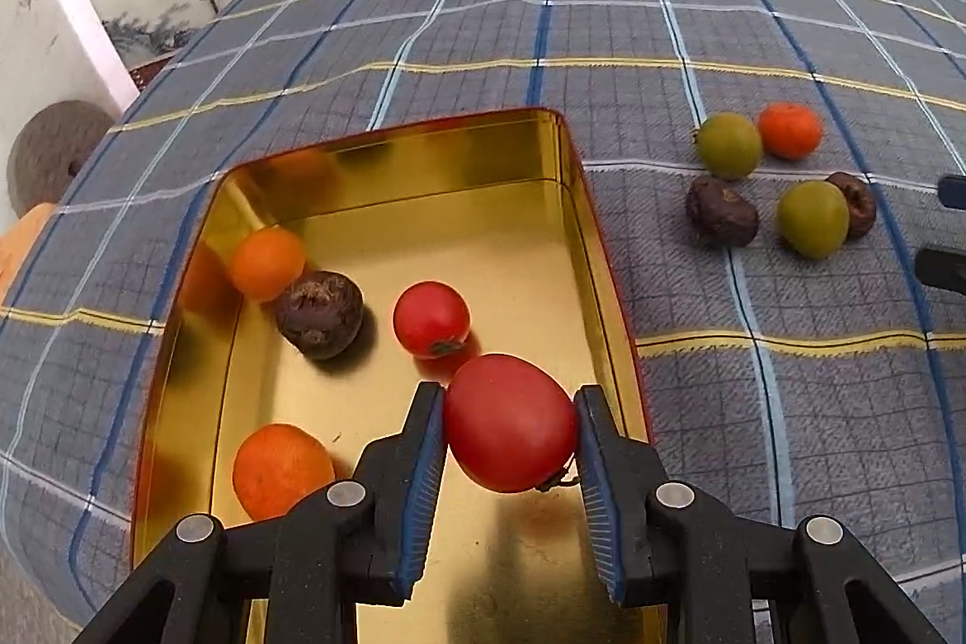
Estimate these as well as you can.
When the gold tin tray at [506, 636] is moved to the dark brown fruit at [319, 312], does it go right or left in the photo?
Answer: left
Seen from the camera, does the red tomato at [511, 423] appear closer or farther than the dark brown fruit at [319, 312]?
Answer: closer
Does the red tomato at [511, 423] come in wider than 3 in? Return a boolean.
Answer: false
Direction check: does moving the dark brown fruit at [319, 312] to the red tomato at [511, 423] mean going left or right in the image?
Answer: right
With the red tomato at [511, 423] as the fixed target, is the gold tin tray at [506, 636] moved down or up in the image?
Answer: up
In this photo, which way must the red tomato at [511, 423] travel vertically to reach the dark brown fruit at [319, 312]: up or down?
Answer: up
